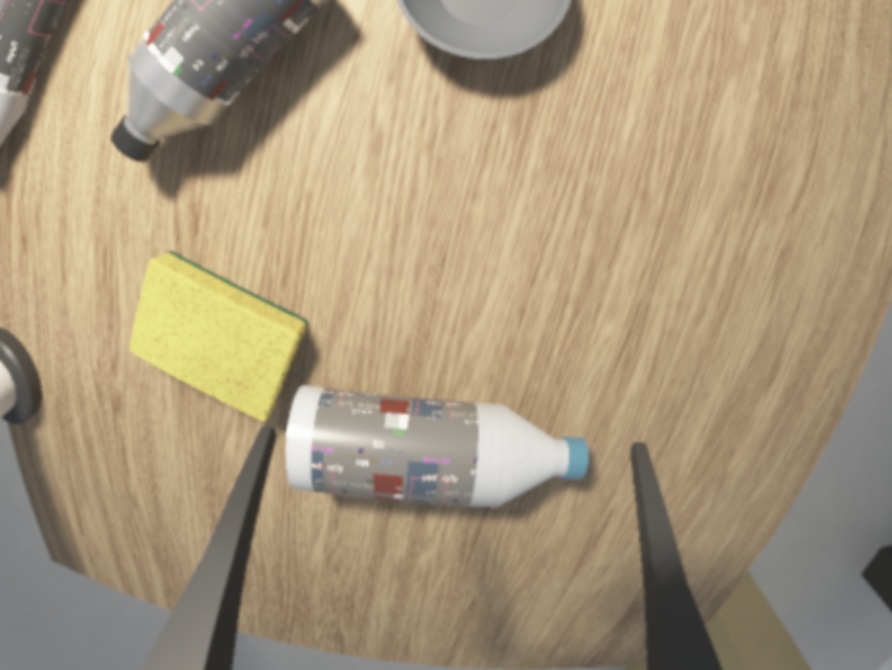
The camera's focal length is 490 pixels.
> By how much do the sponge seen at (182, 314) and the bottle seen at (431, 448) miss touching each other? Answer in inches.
0.5
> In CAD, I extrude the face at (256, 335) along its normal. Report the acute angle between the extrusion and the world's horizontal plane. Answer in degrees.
90
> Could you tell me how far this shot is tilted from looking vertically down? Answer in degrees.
22
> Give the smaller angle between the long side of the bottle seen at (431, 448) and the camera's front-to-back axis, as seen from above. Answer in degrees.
80
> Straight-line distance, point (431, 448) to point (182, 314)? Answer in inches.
7.0
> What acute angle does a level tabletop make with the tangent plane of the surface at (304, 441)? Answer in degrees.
32
